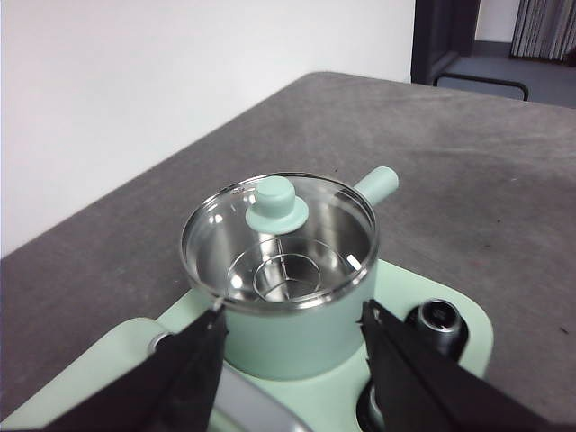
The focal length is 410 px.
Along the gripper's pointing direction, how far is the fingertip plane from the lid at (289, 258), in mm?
223 mm
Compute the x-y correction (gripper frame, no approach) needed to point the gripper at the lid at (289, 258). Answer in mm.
5 mm to the left, 96 mm down
